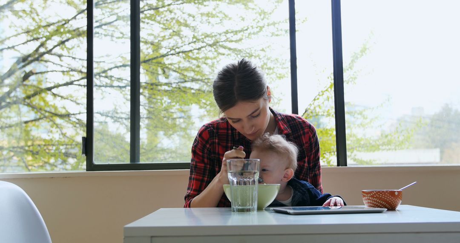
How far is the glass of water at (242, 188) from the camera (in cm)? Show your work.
Edges: (242, 158), (242, 212)
True size ≈ 14.2 cm
Size in pixels = 212 - 158 = 54 px
Focal length ≈ 400 px
Depth = focal length · true size / size in pixels = 400 · 14.2 / 54 = 105.2 cm
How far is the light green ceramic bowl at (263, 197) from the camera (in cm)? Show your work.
Edges: (223, 189), (279, 189)
True size ≈ 16.3 cm
Size in pixels = 279 - 223 = 56 px
Depth = focal length · true size / size in pixels = 400 · 16.3 / 56 = 116.4 cm
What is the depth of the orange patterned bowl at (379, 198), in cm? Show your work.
Edges: (362, 198), (402, 198)
True size ≈ 11.4 cm
Size in pixels = 402 - 362 = 40 px
Depth = focal length · true size / size in pixels = 400 · 11.4 / 40 = 114.0 cm
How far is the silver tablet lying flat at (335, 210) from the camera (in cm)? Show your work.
Edges: (272, 211), (386, 209)
True size ≈ 28.7 cm
Size in pixels = √((386 - 272)² + (211 - 209)²) = 114 px
Depth = focal length · true size / size in pixels = 400 · 28.7 / 114 = 100.7 cm
